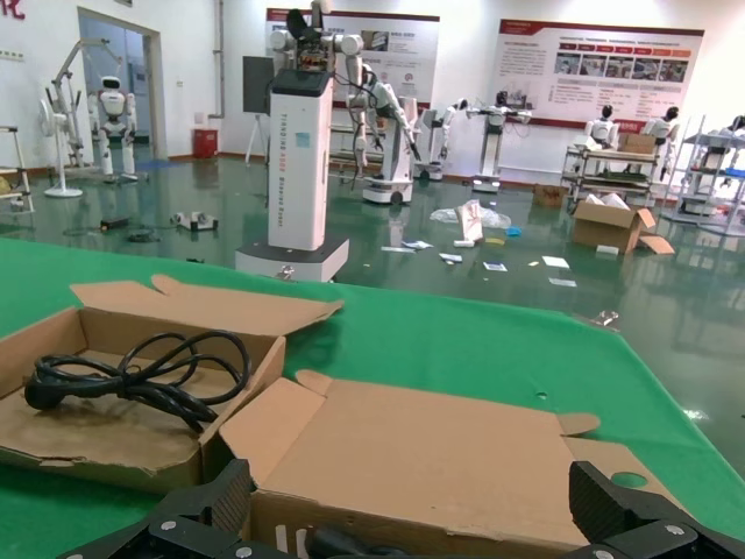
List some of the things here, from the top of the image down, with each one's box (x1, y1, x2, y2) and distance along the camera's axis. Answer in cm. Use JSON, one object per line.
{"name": "white humanoid robot", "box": [235, 0, 368, 282], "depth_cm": 265.8}
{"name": "wall poster", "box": [265, 8, 440, 107], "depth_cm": 686.1}
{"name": "wall poster", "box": [496, 20, 704, 132], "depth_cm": 649.9}
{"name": "white humanoid robot", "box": [363, 64, 420, 204], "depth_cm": 541.7}
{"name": "white humanoid robot", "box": [98, 76, 139, 182], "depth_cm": 516.8}
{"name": "white humanoid robot", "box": [467, 91, 532, 193], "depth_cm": 696.7}
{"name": "white humanoid robot", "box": [414, 99, 468, 182], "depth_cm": 698.5}
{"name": "white pedestal fan", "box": [40, 99, 83, 198], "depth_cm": 474.2}
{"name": "white humanoid robot", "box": [584, 105, 619, 175], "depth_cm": 619.6}
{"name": "white humanoid robot", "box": [641, 106, 680, 179], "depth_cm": 596.6}
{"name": "metal cart", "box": [0, 126, 34, 214], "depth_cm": 408.7}
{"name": "red box", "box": [193, 129, 218, 158], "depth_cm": 693.5}
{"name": "brown cardboard box", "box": [618, 133, 657, 155], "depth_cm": 610.3}
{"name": "metal cart", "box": [561, 146, 659, 212], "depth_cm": 638.3}
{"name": "brown cardboard box", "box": [532, 184, 568, 207], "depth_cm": 655.3}
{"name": "brown cardboard box", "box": [573, 201, 674, 254], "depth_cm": 462.9}
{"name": "clear plastic bag", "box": [430, 206, 511, 229], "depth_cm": 490.4}
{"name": "brown cardboard box", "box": [0, 276, 342, 493], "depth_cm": 38.9}
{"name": "black power cable", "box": [24, 330, 251, 433], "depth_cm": 39.6}
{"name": "brown cardboard box", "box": [220, 370, 672, 559], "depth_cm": 33.6}

